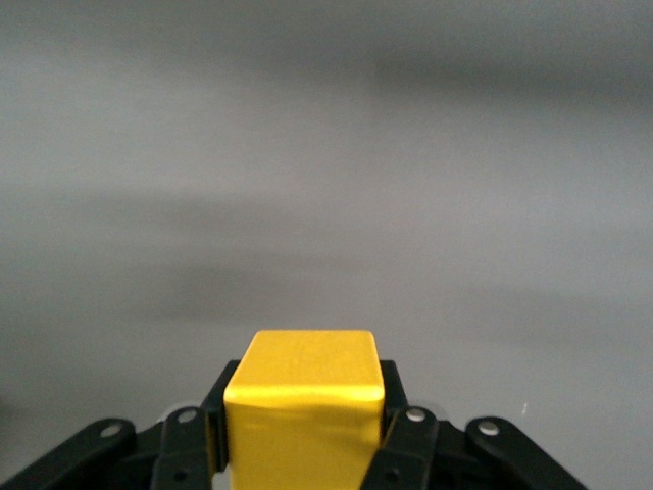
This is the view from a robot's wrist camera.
distance camera to pixel column 606, row 50 ... 33.0 cm
distance camera to pixel column 462, row 133 ... 35.1 cm
distance camera to pixel column 308, row 373 ... 13.9 cm
distance camera to pixel column 389, row 452 ... 9.2 cm
distance camera to pixel column 420, row 77 ... 34.0 cm
distance camera to pixel column 322, row 292 ... 39.6 cm
